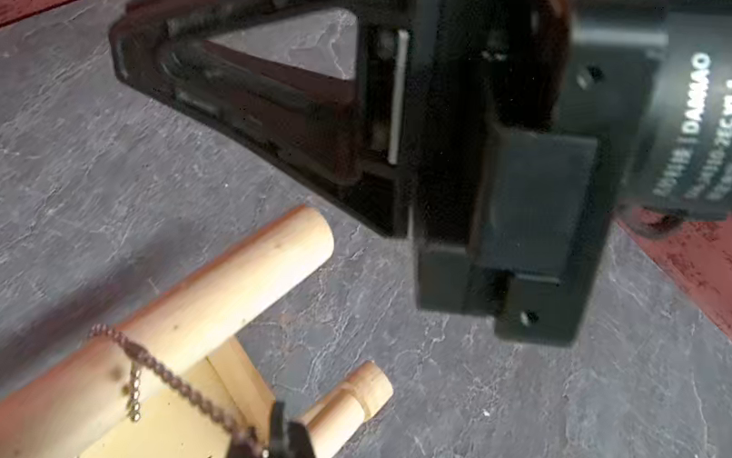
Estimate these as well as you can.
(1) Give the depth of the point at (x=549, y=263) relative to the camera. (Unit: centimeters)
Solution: 11.1
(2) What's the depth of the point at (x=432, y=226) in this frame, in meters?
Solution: 0.121
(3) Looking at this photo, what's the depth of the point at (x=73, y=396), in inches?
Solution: 5.0
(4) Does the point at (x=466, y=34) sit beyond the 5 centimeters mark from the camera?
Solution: Yes
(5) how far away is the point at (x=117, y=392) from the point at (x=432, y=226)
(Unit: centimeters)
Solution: 7.5
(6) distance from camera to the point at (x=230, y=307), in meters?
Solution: 0.154
